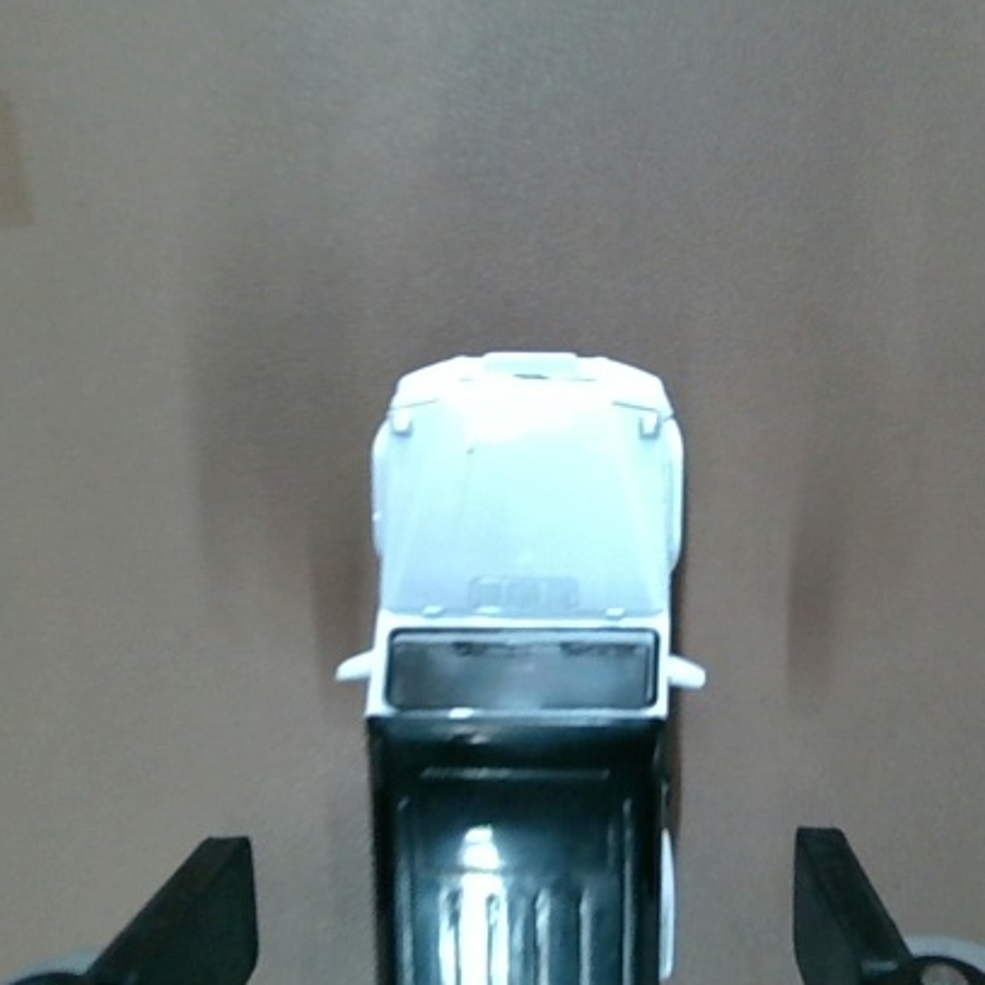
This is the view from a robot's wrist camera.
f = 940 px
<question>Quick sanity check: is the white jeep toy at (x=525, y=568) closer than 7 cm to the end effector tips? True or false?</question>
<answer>True</answer>
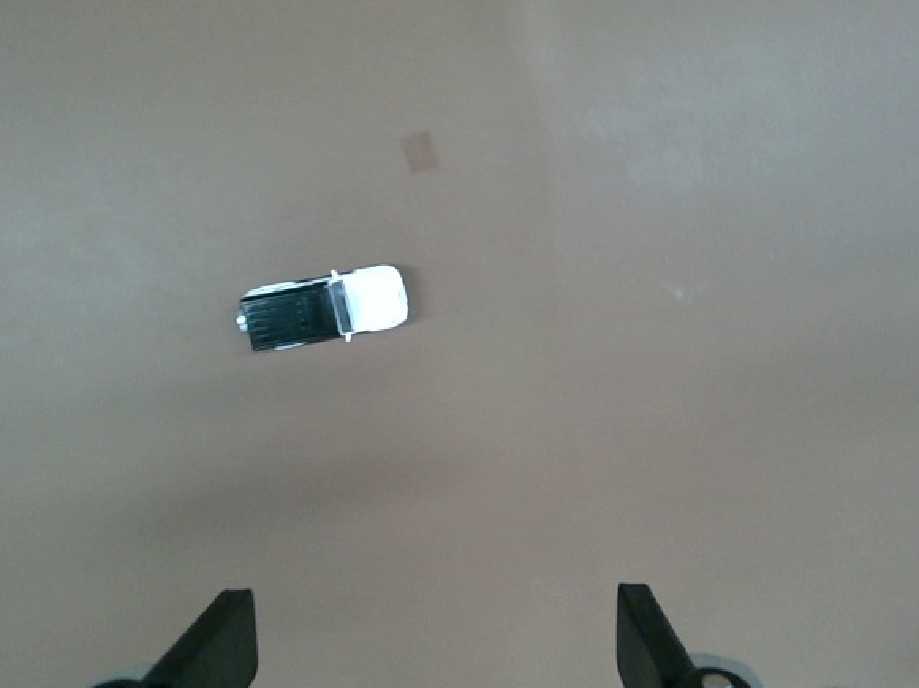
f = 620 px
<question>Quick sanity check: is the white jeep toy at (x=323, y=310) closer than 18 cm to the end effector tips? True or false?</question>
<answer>False</answer>
